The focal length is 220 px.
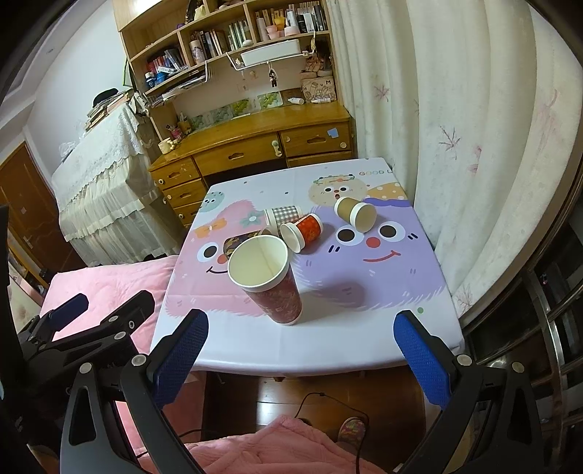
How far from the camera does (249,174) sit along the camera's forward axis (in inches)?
50.99

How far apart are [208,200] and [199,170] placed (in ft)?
1.866

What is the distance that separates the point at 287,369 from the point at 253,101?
5.764 feet

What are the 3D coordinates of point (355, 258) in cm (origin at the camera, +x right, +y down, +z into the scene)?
(13.2, 2.0, 51.6)

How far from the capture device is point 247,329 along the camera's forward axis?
45.3cm

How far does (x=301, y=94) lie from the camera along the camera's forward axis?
1380 mm

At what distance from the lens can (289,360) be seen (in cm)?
39.5

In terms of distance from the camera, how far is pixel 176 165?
120.4cm

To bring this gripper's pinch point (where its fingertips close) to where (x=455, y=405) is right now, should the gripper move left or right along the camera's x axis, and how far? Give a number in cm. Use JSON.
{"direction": "right", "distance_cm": 4.9}

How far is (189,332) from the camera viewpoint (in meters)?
0.092

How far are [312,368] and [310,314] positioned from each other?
11.2 centimetres

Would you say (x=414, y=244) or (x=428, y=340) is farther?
(x=414, y=244)

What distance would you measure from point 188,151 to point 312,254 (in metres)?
1.129

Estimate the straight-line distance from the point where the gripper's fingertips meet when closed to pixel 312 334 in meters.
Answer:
0.320

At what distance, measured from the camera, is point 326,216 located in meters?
0.632

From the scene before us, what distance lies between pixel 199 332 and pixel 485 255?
0.388 metres

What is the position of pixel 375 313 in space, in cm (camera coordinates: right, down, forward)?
(15.2, 12.6, 42.2)

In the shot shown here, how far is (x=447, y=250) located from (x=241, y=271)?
1.367ft

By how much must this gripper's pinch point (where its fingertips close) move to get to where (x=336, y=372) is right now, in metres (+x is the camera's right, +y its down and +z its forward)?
(0.070, 0.197, 0.251)

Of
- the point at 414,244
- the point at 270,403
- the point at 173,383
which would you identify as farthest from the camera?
the point at 270,403

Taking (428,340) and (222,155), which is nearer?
(428,340)

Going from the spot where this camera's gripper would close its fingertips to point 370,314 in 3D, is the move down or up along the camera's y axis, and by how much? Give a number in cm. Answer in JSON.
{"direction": "down", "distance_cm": 9.3}

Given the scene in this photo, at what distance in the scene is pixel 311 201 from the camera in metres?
0.688

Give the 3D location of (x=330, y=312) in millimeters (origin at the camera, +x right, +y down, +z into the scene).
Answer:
(63, 127, 444)

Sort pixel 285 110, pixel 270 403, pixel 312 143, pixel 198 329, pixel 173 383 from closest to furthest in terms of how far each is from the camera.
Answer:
pixel 173 383 < pixel 198 329 < pixel 270 403 < pixel 312 143 < pixel 285 110

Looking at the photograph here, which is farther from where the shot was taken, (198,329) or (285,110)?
(285,110)

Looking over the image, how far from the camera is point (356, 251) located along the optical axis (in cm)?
52.9
